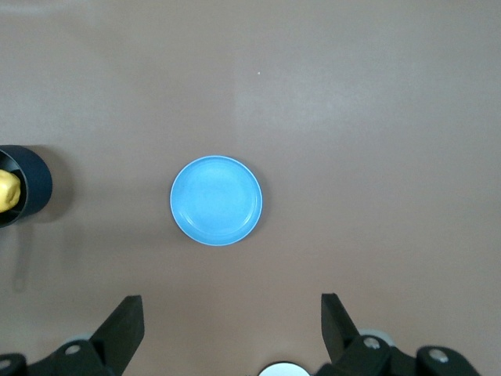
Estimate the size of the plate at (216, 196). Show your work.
Actual size: about 19.9 cm
Edges: (216, 155), (216, 245)
Apparent size = 245 - 155 = 90 px
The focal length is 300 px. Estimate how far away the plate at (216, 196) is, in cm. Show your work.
Depth = focal length * actual size / apparent size = 300 * 19.9 / 90 = 66.3 cm
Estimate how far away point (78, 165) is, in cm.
66.9
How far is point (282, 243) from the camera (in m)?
0.693
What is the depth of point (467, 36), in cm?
60.6
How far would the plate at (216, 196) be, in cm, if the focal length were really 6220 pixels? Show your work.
Depth = focal length * actual size / apparent size = 6220 * 19.9 / 90 = 1375.3 cm
